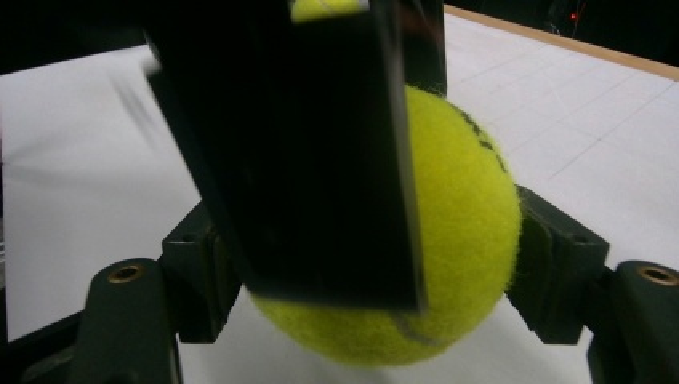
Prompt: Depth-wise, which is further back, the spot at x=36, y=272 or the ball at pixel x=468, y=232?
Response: the spot at x=36, y=272

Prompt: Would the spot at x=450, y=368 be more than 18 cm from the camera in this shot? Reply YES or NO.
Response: NO

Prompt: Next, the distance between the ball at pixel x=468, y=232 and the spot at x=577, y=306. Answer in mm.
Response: about 29 mm

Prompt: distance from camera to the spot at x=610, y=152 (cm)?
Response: about 23.5 cm

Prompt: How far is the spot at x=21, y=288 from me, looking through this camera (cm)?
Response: about 15.7 cm

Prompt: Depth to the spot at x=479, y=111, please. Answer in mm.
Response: about 275 mm

